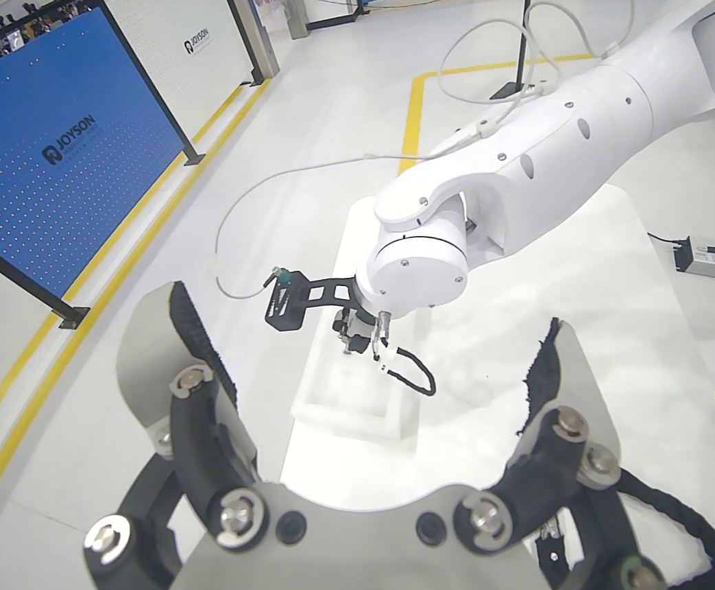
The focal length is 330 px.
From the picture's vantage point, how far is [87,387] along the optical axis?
1.46 m

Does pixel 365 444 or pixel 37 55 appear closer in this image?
pixel 365 444

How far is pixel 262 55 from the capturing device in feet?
10.97

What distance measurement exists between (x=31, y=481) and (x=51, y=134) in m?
1.65

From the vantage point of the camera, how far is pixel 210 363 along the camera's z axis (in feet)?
0.31

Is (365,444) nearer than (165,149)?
Yes

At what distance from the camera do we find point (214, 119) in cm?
300.1

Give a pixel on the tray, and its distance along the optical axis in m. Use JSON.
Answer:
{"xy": [349, 409], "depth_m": 0.488}

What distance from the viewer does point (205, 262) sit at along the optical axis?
1807mm

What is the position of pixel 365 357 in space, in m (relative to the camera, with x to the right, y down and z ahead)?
(0.013, 0.104, 0.543)

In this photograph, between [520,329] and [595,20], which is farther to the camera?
[595,20]

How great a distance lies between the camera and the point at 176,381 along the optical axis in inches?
3.44

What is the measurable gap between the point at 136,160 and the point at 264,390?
188.9 centimetres

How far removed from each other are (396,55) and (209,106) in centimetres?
181.7

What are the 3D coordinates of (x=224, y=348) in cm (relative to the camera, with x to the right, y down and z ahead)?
(-57.1, 23.1, 141.4)

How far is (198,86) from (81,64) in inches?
40.80

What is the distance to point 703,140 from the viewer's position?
5.180 feet

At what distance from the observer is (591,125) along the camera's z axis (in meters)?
0.23
